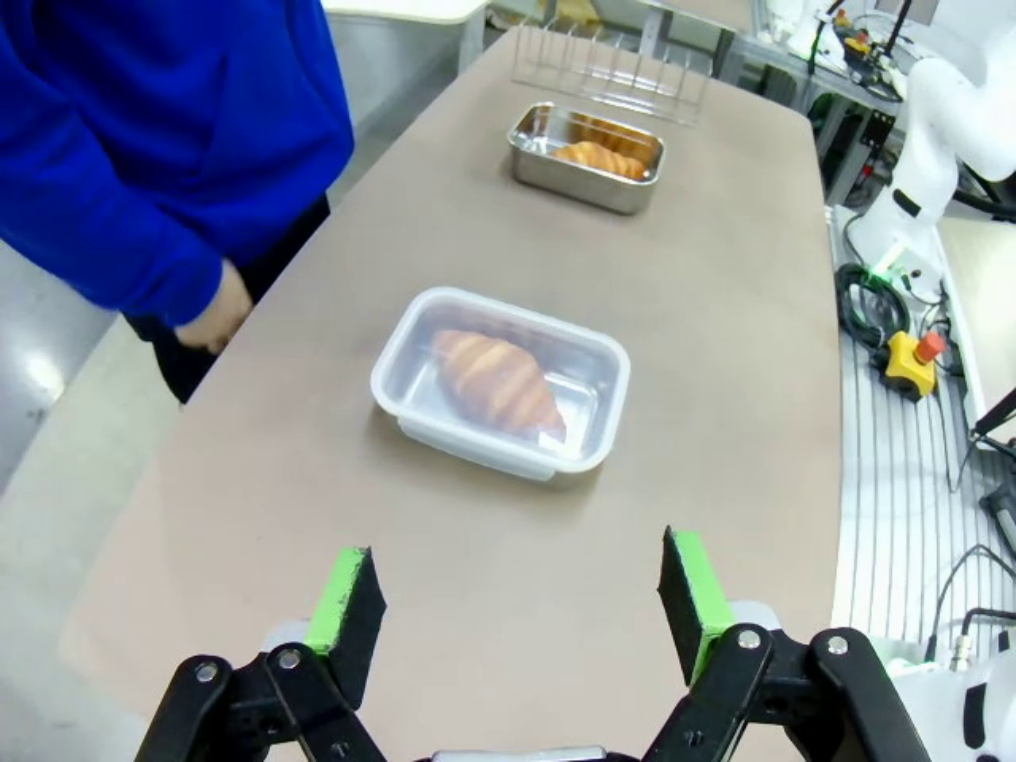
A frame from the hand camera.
Q: What's the minimum gripper opening that fits around the container at pixel x=583, y=365, in centimetres?
A: ~13.4 centimeters
Q: Looking at this photo, what's the depth of the container at pixel x=583, y=365, in centimetres?
A: ~50.4 centimeters
Q: How long is the container at pixel x=583, y=365 please, in centimetres?
A: ~19.8 centimeters
